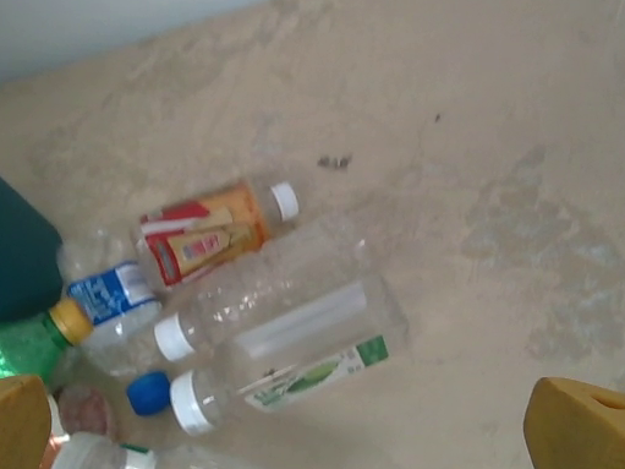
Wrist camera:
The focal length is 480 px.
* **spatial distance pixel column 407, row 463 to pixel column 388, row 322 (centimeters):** 9.3
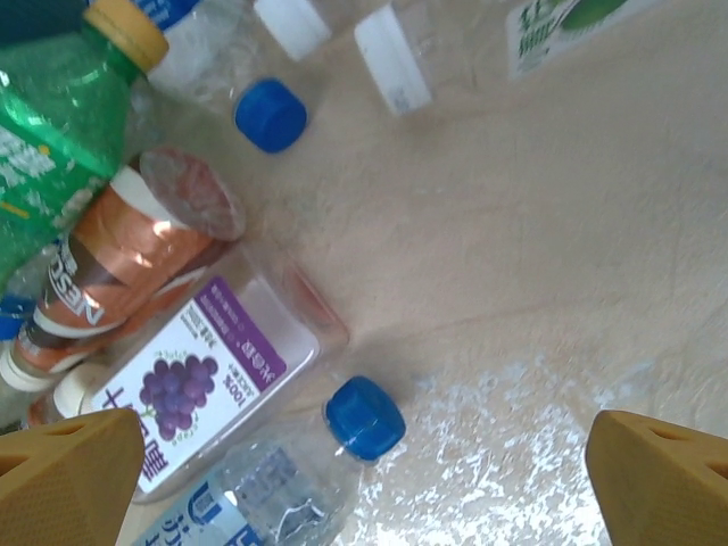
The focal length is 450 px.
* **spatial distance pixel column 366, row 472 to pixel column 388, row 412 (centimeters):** 4.6
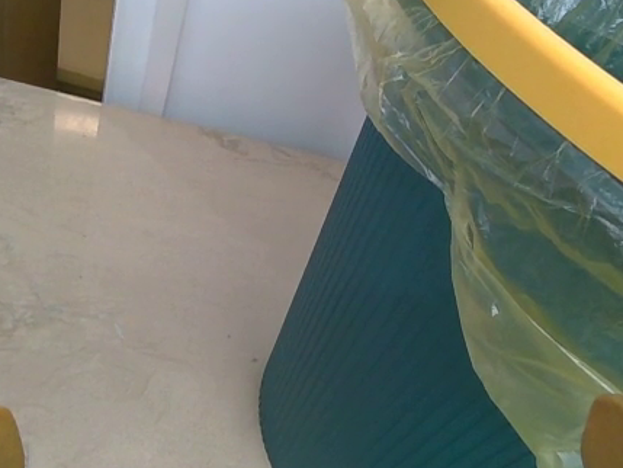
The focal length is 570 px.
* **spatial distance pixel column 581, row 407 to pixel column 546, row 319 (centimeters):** 3.1
